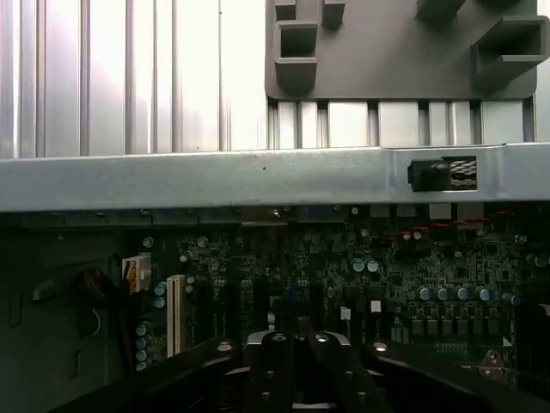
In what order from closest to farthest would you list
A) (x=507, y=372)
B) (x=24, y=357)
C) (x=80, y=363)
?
1. (x=24, y=357)
2. (x=80, y=363)
3. (x=507, y=372)

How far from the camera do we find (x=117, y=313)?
0.771 ft

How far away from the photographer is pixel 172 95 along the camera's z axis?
277mm

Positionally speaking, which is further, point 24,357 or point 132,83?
point 132,83

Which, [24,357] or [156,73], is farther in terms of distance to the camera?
[156,73]

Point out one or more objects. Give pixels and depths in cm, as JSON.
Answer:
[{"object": "dark motherboard", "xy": [412, 274], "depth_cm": 24.2}]

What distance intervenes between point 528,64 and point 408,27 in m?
0.09

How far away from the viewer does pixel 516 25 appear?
222mm

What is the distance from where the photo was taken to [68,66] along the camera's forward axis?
0.925 ft

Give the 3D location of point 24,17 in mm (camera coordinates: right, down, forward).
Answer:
(-213, -165, 286)

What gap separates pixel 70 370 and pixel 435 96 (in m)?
0.31

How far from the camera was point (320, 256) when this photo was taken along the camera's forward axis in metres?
0.25

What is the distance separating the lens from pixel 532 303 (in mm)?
233

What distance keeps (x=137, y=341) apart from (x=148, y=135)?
16.0 centimetres

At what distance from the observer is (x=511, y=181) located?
0.10 meters

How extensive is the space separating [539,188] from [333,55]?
0.684 ft

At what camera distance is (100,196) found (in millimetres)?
103

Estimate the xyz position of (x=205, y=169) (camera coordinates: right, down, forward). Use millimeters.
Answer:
(-20, -12, 102)
